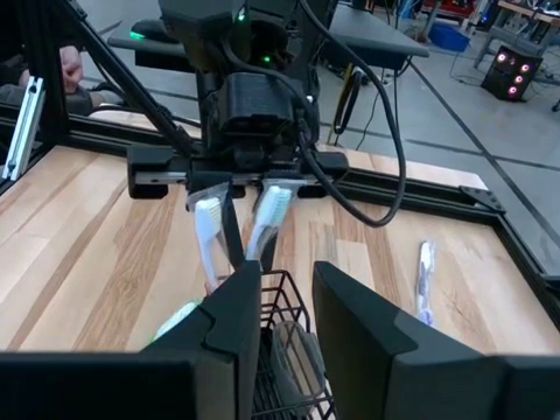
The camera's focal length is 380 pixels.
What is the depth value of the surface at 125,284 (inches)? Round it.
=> About 16 inches.
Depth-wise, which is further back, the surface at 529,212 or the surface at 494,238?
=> Probably the surface at 529,212.
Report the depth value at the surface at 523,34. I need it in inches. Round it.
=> Its depth is about 200 inches.
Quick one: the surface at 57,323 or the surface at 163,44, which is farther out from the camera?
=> The surface at 163,44, it's more distant.
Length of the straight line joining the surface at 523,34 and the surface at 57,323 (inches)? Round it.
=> Best guess: 246 inches.
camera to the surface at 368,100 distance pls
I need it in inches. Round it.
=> About 144 inches from the camera.
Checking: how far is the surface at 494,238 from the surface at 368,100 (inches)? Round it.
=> Just about 128 inches.
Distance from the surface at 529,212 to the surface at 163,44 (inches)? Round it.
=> About 102 inches, straight-line.
